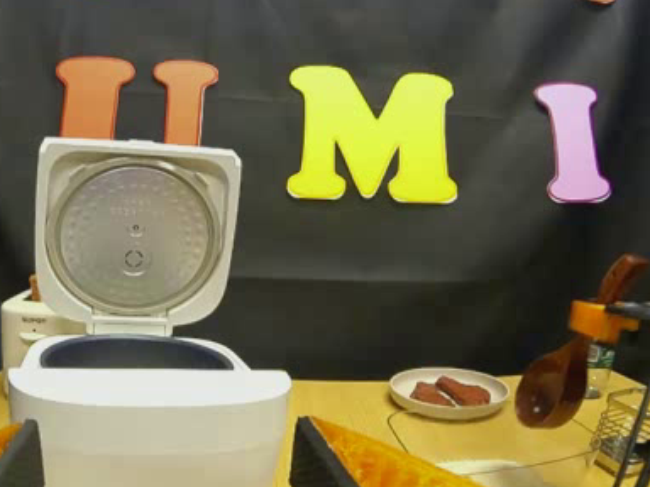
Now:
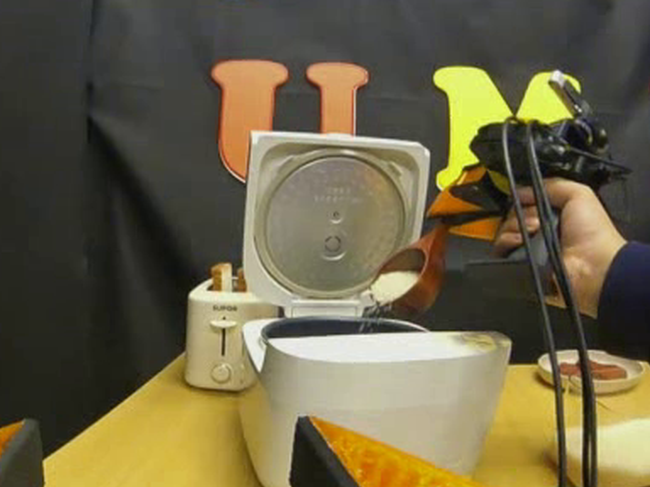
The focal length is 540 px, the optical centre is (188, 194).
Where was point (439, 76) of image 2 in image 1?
[296, 76]
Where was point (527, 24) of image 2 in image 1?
[399, 22]
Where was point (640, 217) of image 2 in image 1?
[511, 228]
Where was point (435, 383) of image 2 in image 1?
[188, 425]
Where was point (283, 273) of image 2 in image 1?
[80, 287]
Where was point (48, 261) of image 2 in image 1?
out of view
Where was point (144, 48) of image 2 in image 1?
out of view
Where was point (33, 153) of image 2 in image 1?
out of view
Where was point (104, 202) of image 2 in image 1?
out of view
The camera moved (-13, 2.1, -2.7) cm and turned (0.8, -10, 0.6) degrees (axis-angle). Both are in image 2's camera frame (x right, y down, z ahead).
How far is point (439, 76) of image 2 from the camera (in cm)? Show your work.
Match in image 1: (296, 76)
Lens distortion: too large to triangulate
Depth ≈ 95.3 cm
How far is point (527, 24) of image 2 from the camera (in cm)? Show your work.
Match in image 1: (399, 22)
Lens distortion: too large to triangulate
Depth ≈ 90.2 cm
